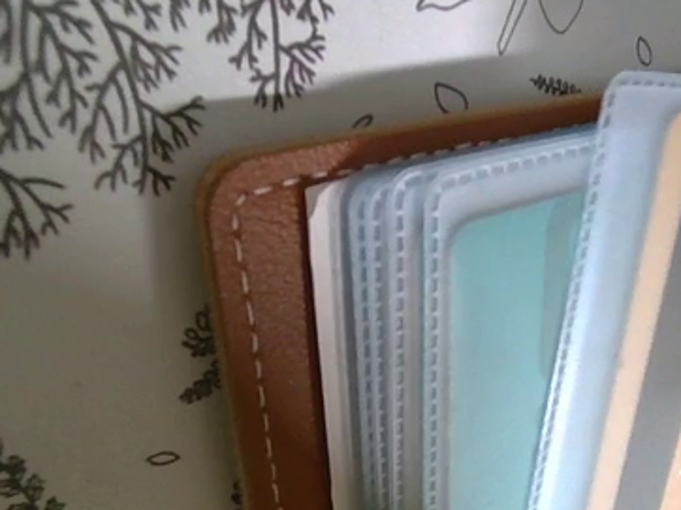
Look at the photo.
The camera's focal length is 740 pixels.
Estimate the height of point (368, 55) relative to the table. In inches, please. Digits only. 0.0
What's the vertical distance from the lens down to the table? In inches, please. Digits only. 2.5
